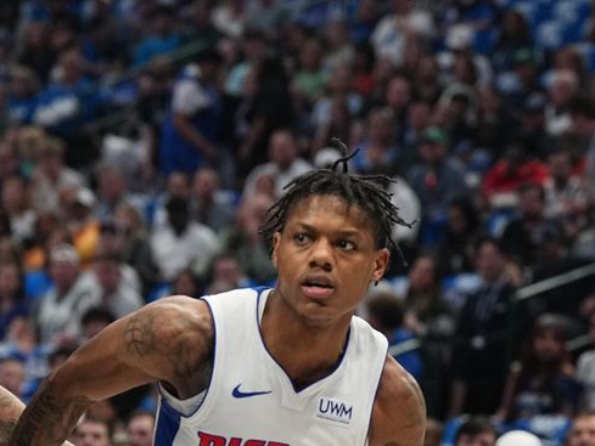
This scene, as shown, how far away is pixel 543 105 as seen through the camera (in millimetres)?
14856

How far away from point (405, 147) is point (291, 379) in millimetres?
10120

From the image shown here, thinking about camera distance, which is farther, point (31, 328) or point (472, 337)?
point (31, 328)

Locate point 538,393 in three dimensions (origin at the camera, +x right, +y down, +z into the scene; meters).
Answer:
(1.67, 1.18, 11.69)

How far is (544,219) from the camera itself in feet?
43.4

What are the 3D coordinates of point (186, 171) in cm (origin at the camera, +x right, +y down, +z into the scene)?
(-112, -52, 1718)

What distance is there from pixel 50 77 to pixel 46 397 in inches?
651

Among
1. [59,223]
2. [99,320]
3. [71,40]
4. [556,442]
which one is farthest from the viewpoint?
[71,40]

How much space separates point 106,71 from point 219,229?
609 cm

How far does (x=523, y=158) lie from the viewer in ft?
46.4

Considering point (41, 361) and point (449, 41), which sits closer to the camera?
point (41, 361)

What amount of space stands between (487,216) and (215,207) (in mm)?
2762

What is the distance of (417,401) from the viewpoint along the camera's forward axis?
4.90m

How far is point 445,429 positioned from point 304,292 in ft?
25.3

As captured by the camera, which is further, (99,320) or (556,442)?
(99,320)

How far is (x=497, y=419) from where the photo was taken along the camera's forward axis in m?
12.0

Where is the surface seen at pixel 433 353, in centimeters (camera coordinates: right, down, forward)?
(98, 94, 1217)

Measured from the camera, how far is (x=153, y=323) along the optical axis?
4.57 meters

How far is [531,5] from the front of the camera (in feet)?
58.3

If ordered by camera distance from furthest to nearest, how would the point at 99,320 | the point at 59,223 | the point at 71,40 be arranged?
the point at 71,40
the point at 59,223
the point at 99,320

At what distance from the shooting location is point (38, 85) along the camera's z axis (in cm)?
2048

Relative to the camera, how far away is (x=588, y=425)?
9.38 metres

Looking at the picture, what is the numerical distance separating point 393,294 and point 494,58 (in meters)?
4.85
